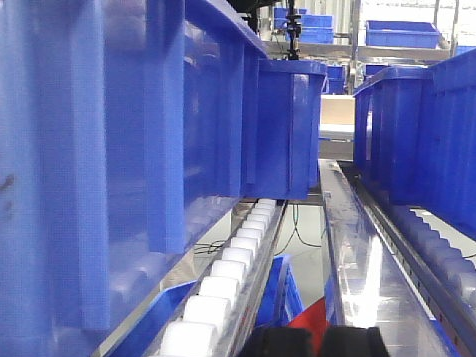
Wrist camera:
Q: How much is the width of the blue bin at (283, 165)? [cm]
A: 8.0 centimetres
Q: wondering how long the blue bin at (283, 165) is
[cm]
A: 17.8 centimetres
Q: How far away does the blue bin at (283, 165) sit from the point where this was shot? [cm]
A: 65.4 centimetres
